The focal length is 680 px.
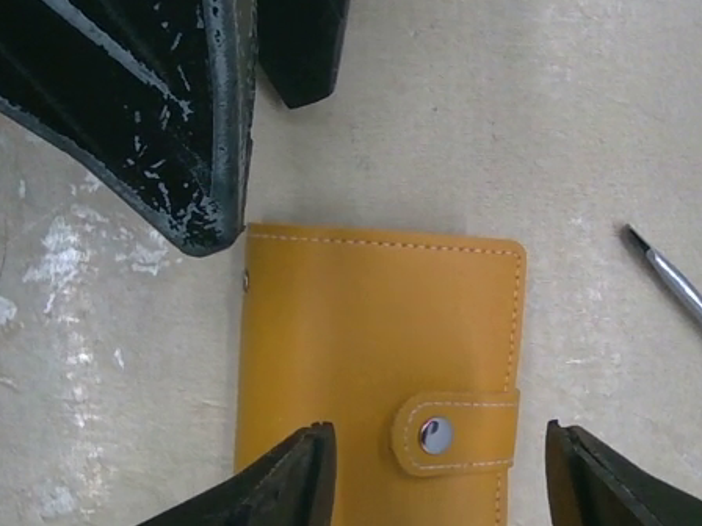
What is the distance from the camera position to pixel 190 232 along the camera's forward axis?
0.135 m

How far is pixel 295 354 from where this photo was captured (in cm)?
17.5

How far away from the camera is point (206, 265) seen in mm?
203

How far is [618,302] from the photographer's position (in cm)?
20.8

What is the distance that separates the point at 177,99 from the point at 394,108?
99 millimetres

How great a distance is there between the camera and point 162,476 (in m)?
0.206

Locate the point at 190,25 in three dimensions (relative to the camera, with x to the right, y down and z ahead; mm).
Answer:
(-23, -35, 106)

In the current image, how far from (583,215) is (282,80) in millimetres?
98

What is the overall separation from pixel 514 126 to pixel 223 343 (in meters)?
0.108

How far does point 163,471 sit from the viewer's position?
205 mm

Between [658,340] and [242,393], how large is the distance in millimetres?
131

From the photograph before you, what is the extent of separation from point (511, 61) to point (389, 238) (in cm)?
7.3

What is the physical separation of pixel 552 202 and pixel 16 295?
15.6cm

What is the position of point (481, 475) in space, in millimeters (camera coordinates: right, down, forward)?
(35, 57, 178)

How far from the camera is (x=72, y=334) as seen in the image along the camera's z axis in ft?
0.666

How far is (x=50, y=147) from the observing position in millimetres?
200

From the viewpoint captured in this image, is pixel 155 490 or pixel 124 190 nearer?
pixel 124 190

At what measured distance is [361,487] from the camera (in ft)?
0.576

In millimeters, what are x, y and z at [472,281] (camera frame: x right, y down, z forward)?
(32, 5, 177)

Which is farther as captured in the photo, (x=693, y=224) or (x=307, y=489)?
(x=693, y=224)

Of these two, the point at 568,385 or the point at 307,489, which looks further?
the point at 568,385
